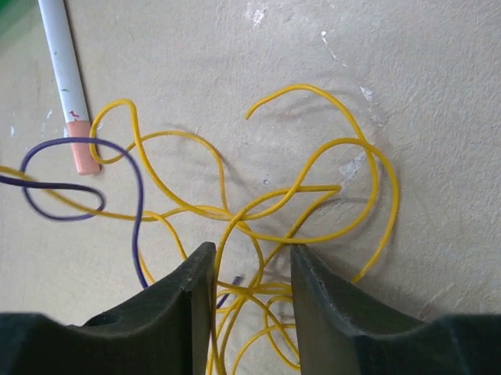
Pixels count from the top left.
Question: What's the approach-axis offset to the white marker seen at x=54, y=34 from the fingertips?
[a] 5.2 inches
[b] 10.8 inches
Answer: a

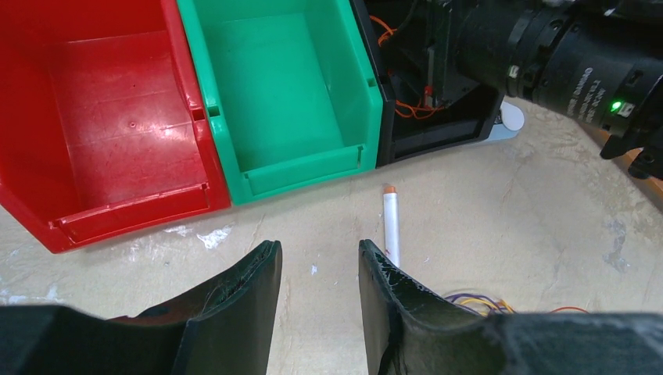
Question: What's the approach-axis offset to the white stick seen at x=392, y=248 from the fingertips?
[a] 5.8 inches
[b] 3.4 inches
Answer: b

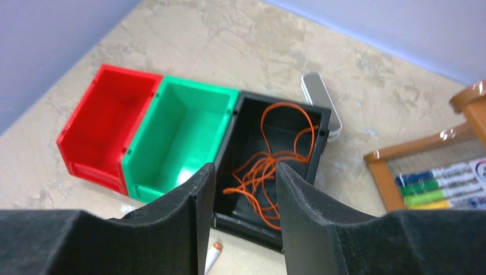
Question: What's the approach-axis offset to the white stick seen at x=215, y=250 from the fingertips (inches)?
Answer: 0.5 inches

